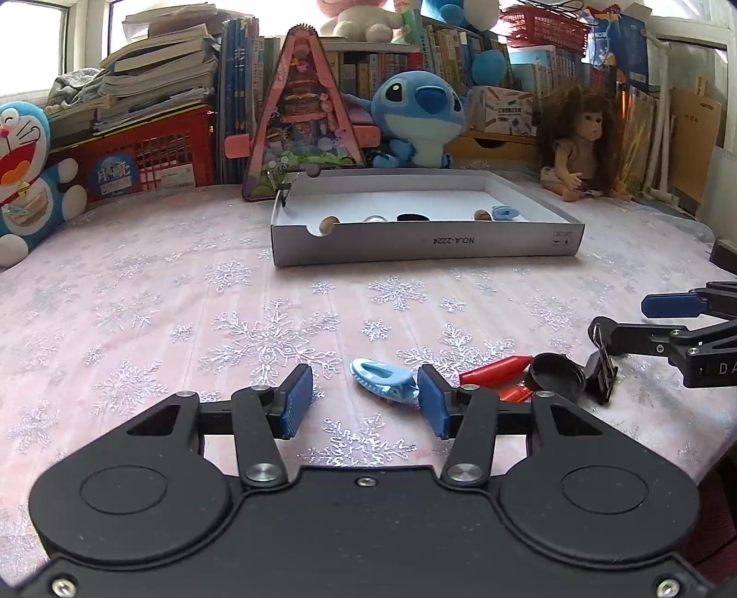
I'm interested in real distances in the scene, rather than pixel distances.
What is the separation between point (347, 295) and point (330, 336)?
0.046 meters

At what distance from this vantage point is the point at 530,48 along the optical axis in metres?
0.572

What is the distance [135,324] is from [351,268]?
0.171 m

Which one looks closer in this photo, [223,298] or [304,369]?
[304,369]

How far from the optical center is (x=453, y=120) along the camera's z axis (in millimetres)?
464

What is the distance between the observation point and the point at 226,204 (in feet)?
1.384

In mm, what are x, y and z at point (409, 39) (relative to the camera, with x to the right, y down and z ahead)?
(82, -482, 530)

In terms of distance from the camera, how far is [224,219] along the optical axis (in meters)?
0.369

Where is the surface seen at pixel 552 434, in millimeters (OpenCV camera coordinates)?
(45, 35, 69)

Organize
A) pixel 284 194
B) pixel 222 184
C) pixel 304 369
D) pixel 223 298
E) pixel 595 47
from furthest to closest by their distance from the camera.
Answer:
1. pixel 595 47
2. pixel 222 184
3. pixel 284 194
4. pixel 223 298
5. pixel 304 369

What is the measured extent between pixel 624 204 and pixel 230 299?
0.691 meters

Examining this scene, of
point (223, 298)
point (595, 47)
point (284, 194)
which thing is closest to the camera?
point (223, 298)

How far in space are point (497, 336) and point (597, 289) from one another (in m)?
0.141

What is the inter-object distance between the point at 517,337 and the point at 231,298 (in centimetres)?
19.6

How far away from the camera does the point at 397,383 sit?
0.504 ft

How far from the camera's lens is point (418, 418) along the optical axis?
15.1cm

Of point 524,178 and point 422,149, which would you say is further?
point 524,178

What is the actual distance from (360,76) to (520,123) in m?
0.333

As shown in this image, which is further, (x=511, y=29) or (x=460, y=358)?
(x=511, y=29)

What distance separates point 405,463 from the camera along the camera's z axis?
0.129 m

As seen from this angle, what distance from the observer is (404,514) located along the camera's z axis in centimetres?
4.9

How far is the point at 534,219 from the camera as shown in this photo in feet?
1.260

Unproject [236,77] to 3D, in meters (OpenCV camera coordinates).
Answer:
(-0.209, -0.342, 0.448)
